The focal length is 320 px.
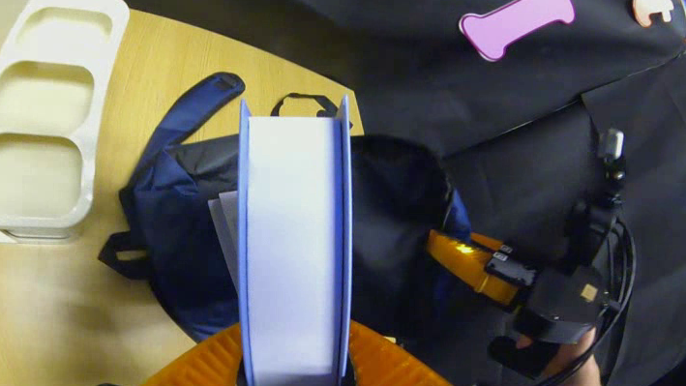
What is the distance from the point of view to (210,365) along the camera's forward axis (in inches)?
3.39

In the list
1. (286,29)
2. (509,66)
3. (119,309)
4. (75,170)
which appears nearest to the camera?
(75,170)

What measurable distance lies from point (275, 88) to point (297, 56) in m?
0.116

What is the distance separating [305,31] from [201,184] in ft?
1.277

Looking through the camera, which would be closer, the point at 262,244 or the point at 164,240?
the point at 262,244

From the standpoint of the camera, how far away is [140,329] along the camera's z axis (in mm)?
282

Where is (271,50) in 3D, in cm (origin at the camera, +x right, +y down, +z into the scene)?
(-14.2, -34.3, 57.1)

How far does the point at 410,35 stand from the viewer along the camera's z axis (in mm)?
524

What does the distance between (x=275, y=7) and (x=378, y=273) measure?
497mm

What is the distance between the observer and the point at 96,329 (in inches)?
9.34

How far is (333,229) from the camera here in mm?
103

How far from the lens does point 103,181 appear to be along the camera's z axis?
29.0 centimetres

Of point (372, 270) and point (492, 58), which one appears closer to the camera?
point (372, 270)

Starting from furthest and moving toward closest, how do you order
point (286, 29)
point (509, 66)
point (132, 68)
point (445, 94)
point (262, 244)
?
point (445, 94), point (509, 66), point (286, 29), point (132, 68), point (262, 244)

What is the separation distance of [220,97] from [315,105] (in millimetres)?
249

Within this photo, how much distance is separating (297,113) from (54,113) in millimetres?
477

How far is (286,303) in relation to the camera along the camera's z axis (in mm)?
97

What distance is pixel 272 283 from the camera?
9.7 cm

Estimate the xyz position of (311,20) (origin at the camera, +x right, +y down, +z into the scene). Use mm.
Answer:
(-46, -356, 475)

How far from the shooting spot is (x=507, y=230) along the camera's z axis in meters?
0.791

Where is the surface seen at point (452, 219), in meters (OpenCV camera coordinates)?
(0.100, 0.026, 0.265)

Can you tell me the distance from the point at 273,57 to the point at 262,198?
60.2 centimetres

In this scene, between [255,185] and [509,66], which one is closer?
[255,185]
